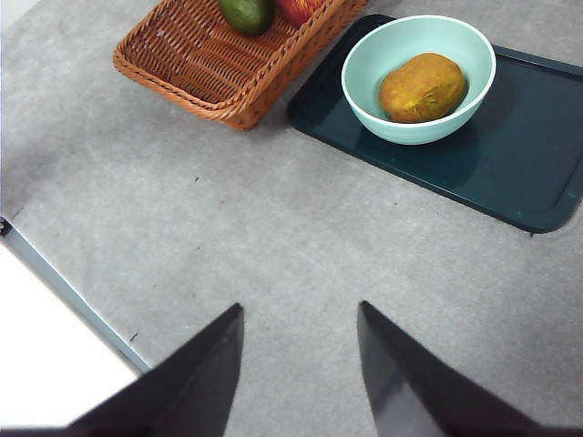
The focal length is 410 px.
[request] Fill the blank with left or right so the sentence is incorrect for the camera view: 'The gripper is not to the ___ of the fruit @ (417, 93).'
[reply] Left
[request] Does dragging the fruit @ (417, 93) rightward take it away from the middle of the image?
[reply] Yes
